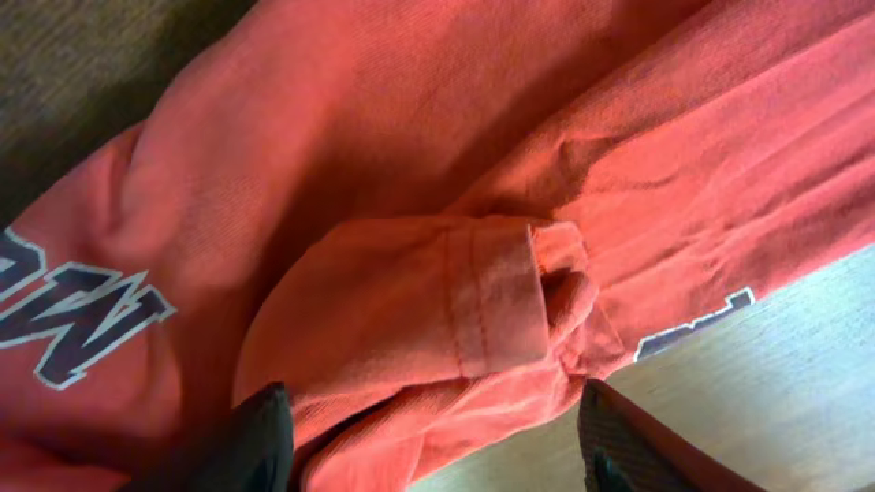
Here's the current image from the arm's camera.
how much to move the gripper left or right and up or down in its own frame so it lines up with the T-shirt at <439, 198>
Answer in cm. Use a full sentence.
The alignment correction needed for the T-shirt at <439, 198> in gripper coordinates is 0.1 cm right and 2.7 cm up.
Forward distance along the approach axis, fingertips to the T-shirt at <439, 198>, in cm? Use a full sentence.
Along where the gripper points, the separation between its tips and the T-shirt at <439, 198> is 5.3 cm.
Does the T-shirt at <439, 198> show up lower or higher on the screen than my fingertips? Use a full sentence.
The T-shirt at <439, 198> is higher in the photo.
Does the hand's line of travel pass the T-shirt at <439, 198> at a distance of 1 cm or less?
No.
